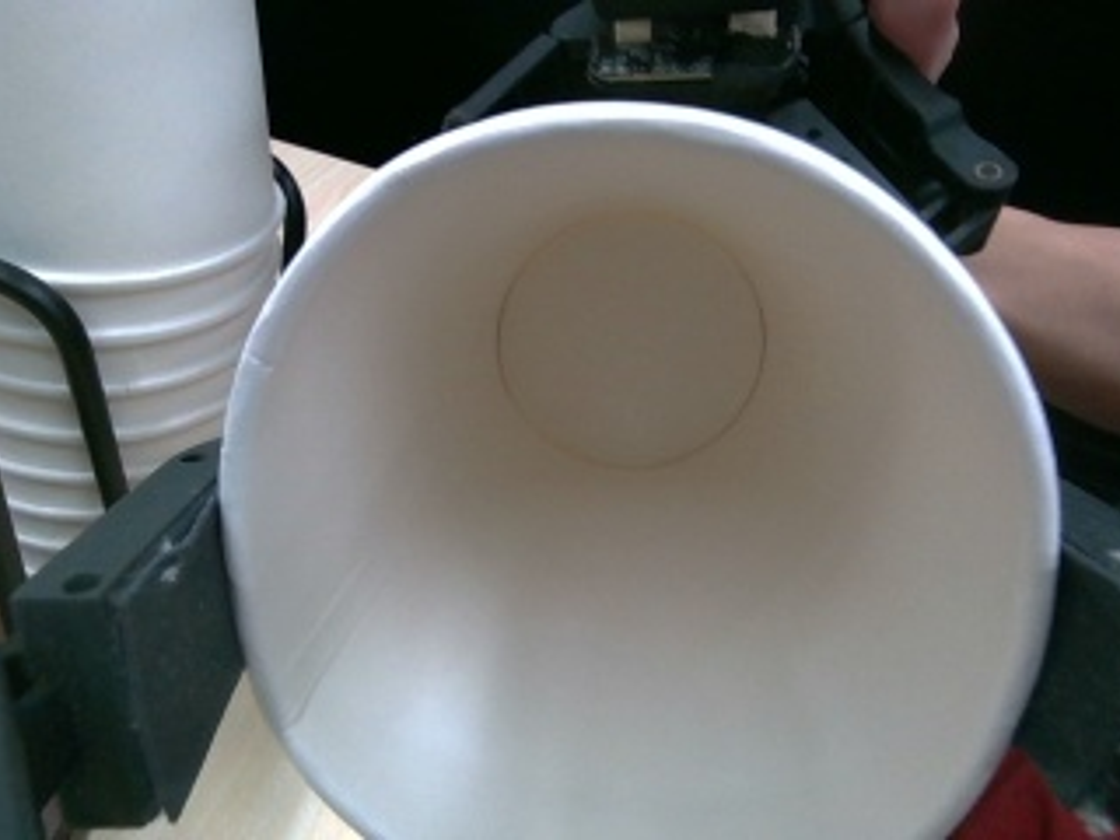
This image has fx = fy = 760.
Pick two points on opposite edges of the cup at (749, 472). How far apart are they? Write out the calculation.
Real span ~ 7.2 cm
Edges: (222, 472), (1051, 472)
Apparent span = 1051 - 222 = 829 px
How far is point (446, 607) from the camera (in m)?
0.099
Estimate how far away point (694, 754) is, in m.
0.089
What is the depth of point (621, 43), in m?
0.185
